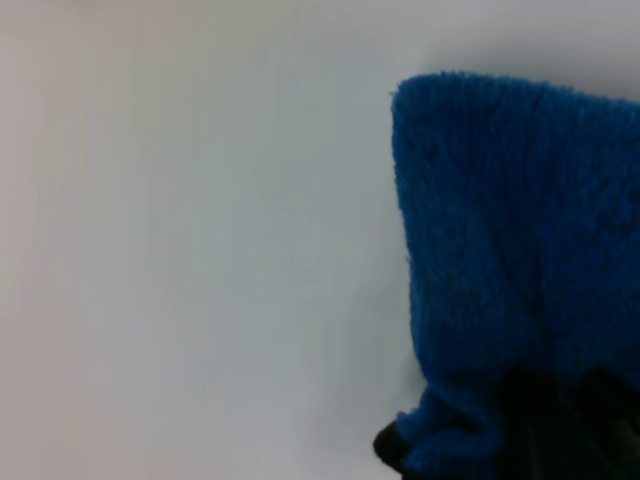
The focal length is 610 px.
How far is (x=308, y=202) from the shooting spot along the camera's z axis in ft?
0.52

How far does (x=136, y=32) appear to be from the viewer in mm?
174

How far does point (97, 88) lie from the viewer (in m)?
0.18

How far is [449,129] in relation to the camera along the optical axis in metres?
0.13

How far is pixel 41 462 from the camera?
194 millimetres

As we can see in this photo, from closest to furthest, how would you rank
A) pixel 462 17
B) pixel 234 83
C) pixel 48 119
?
1. pixel 462 17
2. pixel 234 83
3. pixel 48 119

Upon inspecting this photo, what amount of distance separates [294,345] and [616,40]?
106mm

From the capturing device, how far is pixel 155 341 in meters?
0.18

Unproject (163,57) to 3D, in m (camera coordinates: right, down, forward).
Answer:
(-0.042, -0.053, 0.172)

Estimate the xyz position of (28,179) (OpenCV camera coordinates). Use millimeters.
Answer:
(-88, -20, 189)

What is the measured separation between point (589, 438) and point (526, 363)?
18mm

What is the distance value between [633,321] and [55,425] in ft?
0.54

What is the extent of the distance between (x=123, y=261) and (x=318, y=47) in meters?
0.08

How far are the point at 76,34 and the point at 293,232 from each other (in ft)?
0.29

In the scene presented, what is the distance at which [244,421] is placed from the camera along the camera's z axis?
0.17 m

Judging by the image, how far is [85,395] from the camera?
188 millimetres

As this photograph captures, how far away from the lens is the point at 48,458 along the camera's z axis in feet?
0.63

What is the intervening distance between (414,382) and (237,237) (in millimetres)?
61

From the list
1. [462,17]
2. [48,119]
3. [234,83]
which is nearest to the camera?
[462,17]

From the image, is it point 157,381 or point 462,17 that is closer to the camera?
point 462,17

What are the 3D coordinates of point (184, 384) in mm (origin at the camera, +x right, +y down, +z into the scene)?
(-38, 40, 177)

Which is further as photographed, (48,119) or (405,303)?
(48,119)

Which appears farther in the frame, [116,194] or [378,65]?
[116,194]
